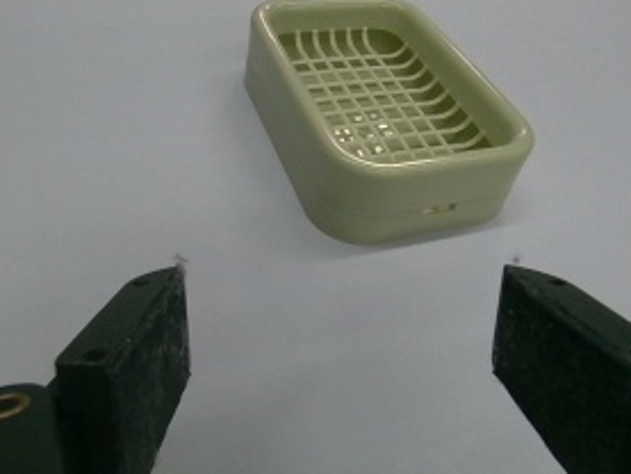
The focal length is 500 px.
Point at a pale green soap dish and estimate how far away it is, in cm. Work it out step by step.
Location: (404, 140)
Endpoints: (266, 123), (521, 116)
Span in pixels = sqrt((521 - 266)^2 + (123 - 116)^2) = 255 px
Physical span: about 9.9 cm
Depth = focal length * physical span / span in pixels = 500 * 9.9 / 255 = 19.4 cm
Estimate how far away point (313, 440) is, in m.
0.134
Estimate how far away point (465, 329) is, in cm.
16.3
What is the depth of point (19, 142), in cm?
19.2
